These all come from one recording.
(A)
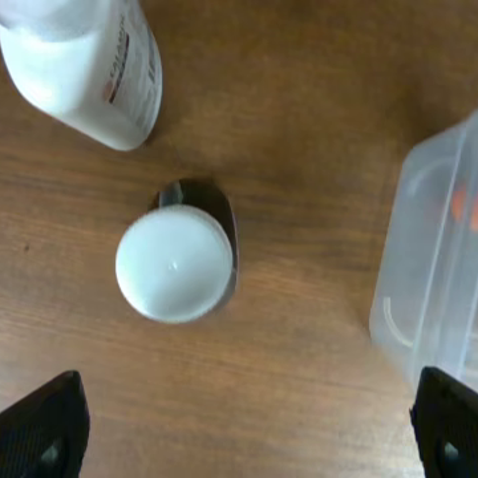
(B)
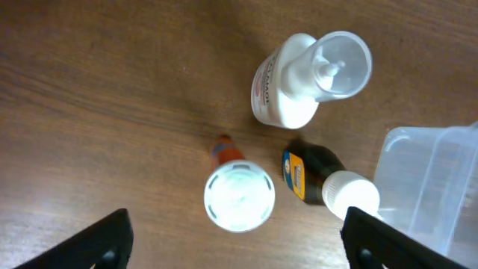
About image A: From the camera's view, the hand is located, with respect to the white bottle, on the right.
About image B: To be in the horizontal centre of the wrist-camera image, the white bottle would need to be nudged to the left.
